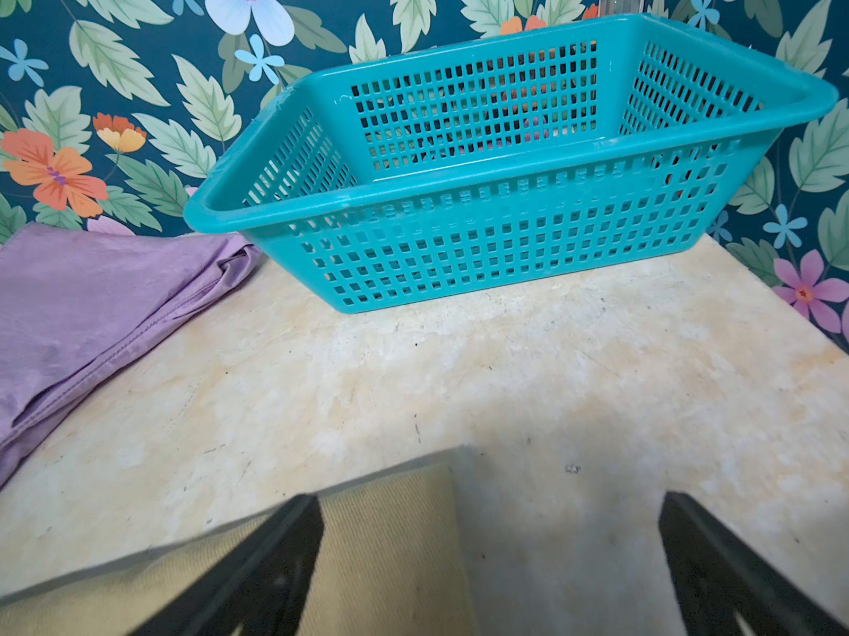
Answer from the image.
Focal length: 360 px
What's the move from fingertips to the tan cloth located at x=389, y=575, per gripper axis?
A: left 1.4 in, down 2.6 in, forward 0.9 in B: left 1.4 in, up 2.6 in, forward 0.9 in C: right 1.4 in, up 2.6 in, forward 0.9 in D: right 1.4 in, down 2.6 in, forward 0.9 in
A
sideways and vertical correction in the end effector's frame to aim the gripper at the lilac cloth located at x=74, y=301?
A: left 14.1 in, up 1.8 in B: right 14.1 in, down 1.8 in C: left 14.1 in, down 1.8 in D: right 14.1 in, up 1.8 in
C
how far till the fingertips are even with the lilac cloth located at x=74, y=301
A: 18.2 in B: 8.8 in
B
